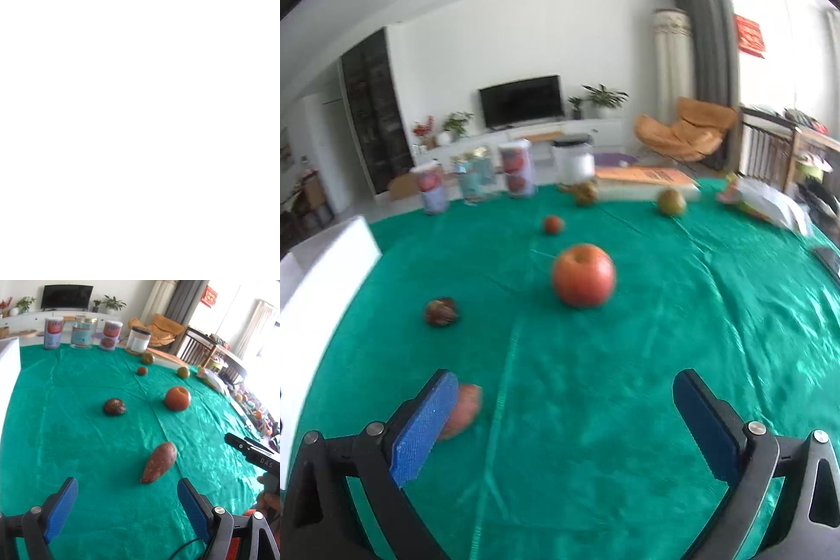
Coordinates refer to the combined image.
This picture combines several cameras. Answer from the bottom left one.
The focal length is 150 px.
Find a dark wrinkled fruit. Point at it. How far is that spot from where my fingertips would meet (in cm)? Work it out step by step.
Where the fingertips would meet: pixel (126, 478), depth ≈ 13.1 cm
Dark wrinkled fruit: pixel (114, 407), depth ≈ 28.1 cm
Forward = object depth − fingertip depth = 28.1 − 13.1 = 15.0 cm
Right of the fingertips ≈ -2.2 cm
Down from the fingertips ≈ -9.7 cm
Straight-line distance = √(forward² + right² + down²) = √(15.0² + (-2.2)² + (-9.7)²) = 18.0 cm
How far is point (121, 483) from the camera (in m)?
0.216
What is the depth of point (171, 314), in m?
1.866
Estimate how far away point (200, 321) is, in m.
1.775
